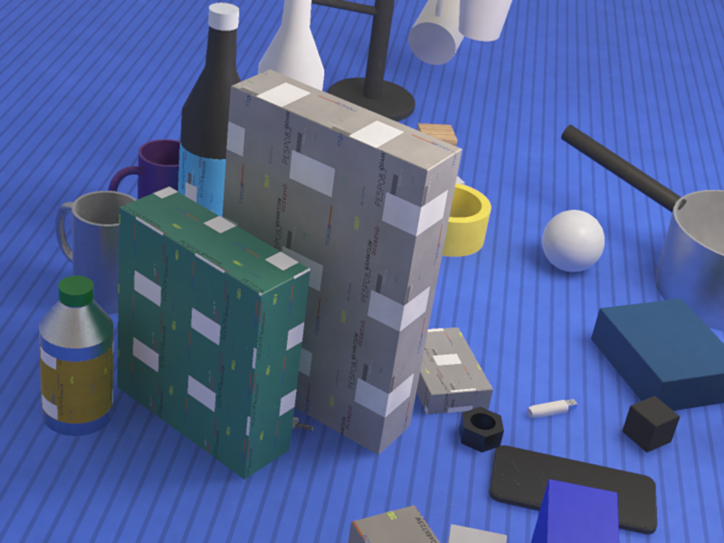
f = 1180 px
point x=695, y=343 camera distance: 49.2in.
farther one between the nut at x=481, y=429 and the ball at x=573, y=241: The ball.
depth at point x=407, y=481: 42.7in.
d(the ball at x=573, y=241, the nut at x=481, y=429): 12.4in.
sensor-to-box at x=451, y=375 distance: 46.5in.
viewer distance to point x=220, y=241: 39.6in.
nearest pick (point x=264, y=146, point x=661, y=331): Point x=264, y=146.
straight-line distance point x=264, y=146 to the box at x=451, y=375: 12.3in.
